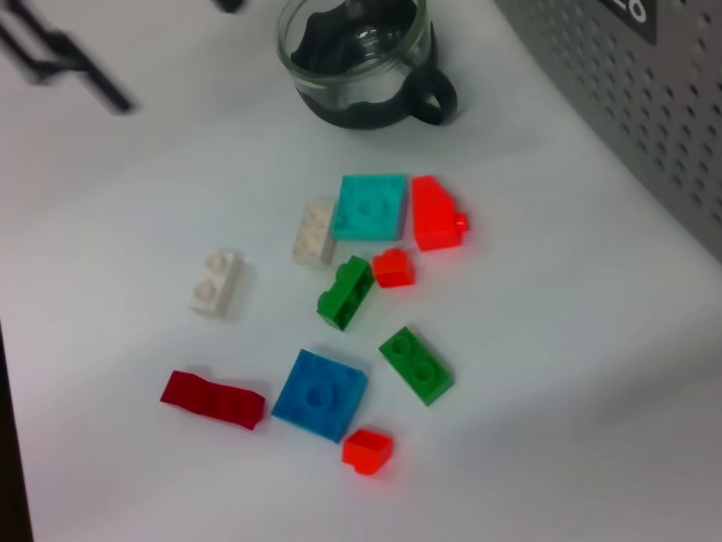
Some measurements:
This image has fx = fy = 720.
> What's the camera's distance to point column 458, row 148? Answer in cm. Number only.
35.3
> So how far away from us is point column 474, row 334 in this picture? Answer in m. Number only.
0.309
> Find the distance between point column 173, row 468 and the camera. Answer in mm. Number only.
323
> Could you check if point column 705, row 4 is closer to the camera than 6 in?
no
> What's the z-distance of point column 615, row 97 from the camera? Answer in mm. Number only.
275
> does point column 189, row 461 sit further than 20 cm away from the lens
yes
